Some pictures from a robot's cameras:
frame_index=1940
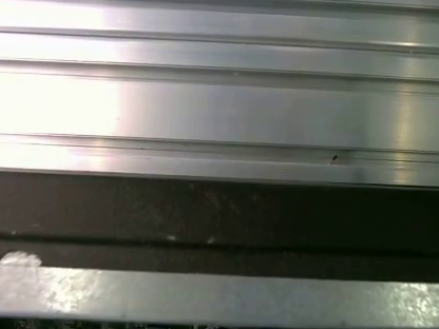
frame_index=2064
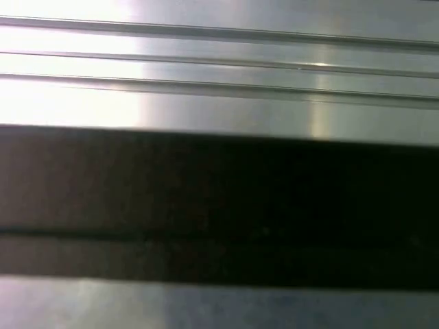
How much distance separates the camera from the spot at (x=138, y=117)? 0.192 m.
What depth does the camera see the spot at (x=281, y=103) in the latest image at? 0.195 m.
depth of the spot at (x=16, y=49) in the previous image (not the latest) 0.229 m.
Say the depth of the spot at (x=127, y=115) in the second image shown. 0.192 m.
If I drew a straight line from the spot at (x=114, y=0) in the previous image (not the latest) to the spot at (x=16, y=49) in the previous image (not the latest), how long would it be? 0.058 m.
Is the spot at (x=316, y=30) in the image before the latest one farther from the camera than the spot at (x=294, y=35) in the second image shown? Yep.
